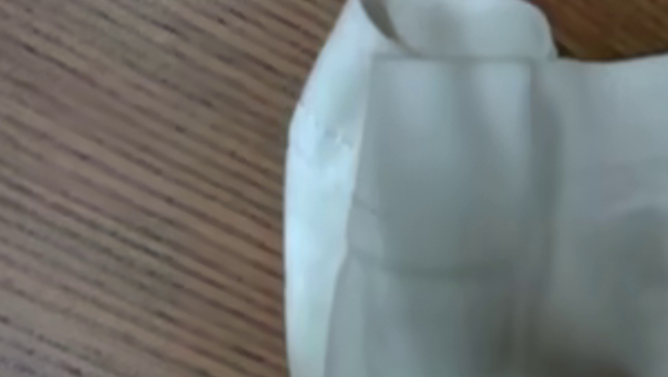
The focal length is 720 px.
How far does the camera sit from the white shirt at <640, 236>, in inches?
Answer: approx. 3.9 inches
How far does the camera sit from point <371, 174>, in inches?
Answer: approx. 4.1 inches
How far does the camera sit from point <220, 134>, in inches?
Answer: approx. 4.4 inches
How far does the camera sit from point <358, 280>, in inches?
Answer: approx. 4.2 inches
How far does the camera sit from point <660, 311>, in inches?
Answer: approx. 4.0 inches
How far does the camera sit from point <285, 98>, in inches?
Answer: approx. 4.3 inches
